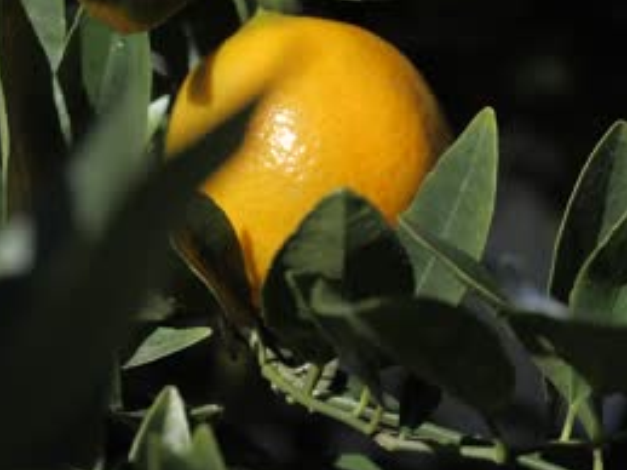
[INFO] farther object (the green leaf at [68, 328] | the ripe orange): ripe orange
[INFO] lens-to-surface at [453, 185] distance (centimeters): 65.1
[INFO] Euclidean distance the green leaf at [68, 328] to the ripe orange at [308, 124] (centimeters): 23.5
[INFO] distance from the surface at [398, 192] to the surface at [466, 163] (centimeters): 3.3
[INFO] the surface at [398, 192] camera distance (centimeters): 68.0
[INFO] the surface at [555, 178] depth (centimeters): 113.9
